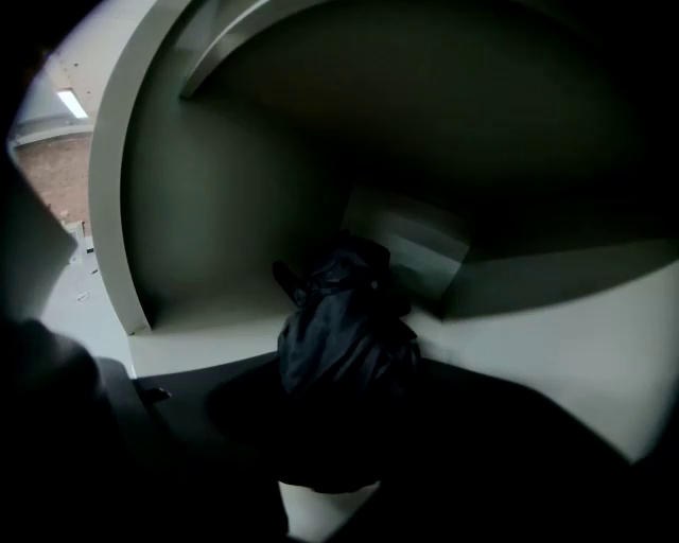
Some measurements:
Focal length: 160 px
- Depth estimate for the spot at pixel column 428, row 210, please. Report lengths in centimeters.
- Roughly 29.5 cm from the viewpoint.
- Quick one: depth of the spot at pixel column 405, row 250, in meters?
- 0.349 m, roughly.
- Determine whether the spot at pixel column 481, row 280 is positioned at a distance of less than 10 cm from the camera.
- no
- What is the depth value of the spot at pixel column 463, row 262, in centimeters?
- Roughly 29.3 cm from the viewpoint.
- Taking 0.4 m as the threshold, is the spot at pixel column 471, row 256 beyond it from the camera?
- no
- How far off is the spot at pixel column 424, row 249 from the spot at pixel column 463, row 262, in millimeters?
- I'd say 87 mm.
